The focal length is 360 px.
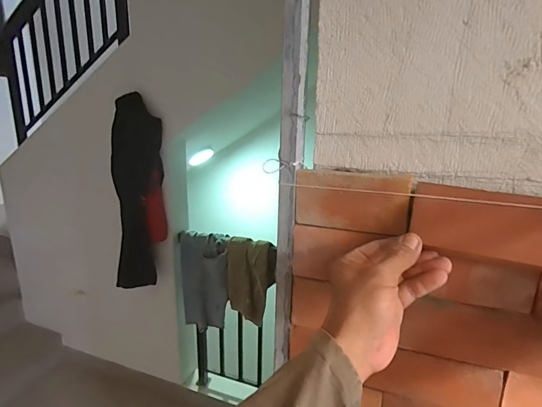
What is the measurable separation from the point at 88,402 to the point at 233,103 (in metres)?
1.610

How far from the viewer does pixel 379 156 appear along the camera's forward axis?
379 mm

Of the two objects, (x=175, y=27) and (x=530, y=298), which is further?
(x=175, y=27)

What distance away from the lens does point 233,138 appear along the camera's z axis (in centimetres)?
220.7

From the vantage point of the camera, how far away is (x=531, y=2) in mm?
300

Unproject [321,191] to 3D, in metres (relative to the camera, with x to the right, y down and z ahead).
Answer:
(0.053, -0.012, 0.387)

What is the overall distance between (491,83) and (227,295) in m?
1.556

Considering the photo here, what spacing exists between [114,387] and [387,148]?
5.707 feet

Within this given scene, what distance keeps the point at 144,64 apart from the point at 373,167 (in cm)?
154.4

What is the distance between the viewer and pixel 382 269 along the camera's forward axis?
0.302 meters

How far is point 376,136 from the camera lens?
37.5 cm

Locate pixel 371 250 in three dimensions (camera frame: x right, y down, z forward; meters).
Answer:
(0.096, 0.045, 0.348)

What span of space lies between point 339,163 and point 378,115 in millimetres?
64

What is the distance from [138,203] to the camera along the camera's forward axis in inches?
63.95

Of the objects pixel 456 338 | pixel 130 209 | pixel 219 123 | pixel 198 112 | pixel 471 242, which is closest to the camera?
pixel 471 242

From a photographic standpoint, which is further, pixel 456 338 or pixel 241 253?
pixel 241 253

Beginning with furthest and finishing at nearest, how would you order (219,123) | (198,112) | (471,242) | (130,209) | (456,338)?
1. (219,123)
2. (198,112)
3. (130,209)
4. (456,338)
5. (471,242)

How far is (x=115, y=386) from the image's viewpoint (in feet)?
5.356

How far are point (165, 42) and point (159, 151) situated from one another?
528mm

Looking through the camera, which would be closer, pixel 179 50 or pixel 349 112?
pixel 349 112

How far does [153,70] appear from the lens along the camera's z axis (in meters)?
1.671

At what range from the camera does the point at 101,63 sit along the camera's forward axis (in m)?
1.648

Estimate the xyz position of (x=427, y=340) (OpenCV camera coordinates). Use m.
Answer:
(0.165, 0.144, 0.384)
